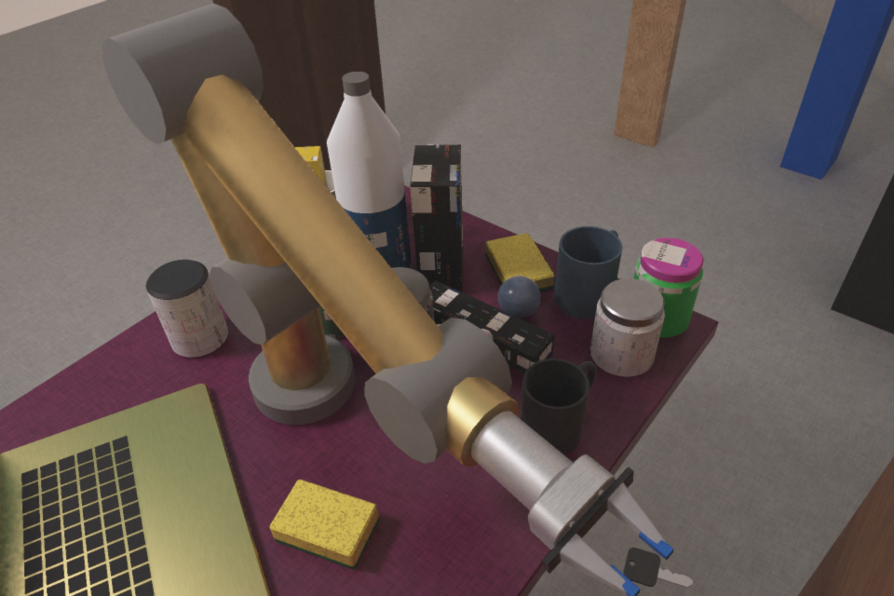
Find the distance between the box at column 438, row 213 and the camera.

The box at column 438, row 213 is at a depth of 0.871m.

From this vantage point, how far off is the can at column 187, row 307?

As far as I can tell, the can at column 187, row 307 is 0.835m from the camera.

Would you say pixel column 768, row 232 is behind pixel column 660, row 551, depth-wise, from the camera's view?

Yes.

Tell me the distance from the viewpoint to the ball at column 519, row 296.

The ball at column 519, row 296 lies at roughly 0.889m from the camera.

